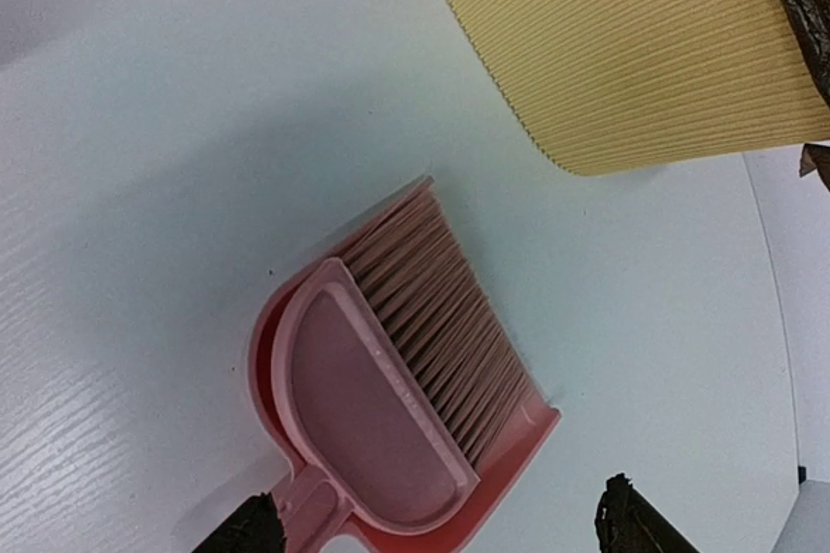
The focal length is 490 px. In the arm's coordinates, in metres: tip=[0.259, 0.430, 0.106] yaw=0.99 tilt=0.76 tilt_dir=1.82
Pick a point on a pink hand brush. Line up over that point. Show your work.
Pink hand brush: pixel (424, 319)
Where the gripper would land: (323, 447)
Error right in the picture: about 0.055 m
Error up in the picture: about 0.043 m
Picture right, in the arm's axes = (cos(yaw), sin(yaw)) = (cos(0.99), sin(0.99)) = (0.549, 0.836)
Picture up, in the arm's axes = (-sin(yaw), cos(yaw)) = (-0.836, 0.549)
Move = error right * picture right + error up * picture up = 0.055 * (0.549, 0.836) + 0.043 * (-0.836, 0.549) = (-0.006, 0.070) m
Goal = tip + move = (0.259, 0.430) + (-0.006, 0.070) = (0.253, 0.500) m
Distance to move = sqrt((-0.006)^2 + 0.070^2) = 0.070 m
Lined up already (within 0.02 m)? 0.070 >= 0.02, so no
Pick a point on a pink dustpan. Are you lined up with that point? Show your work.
Pink dustpan: pixel (493, 483)
Where the gripper would land: (323, 447)
Error right in the picture: about 0.088 m
Error up in the picture: about -0.036 m
Picture right, in the arm's axes = (cos(yaw), sin(yaw)) = (cos(0.99), sin(0.99)) = (0.549, 0.836)
Picture up, in the arm's axes = (-sin(yaw), cos(yaw)) = (-0.836, 0.549)
Move = error right * picture right + error up * picture up = 0.088 * (0.549, 0.836) + (-0.036) * (-0.836, 0.549) = (0.078, 0.054) m
Goal = tip + move = (0.259, 0.430) + (0.078, 0.054) = (0.337, 0.484) m
Distance to move = sqrt(0.078^2 + 0.054^2) = 0.095 m
Lined up (within 0.02 m)? 0.095 >= 0.02, so no
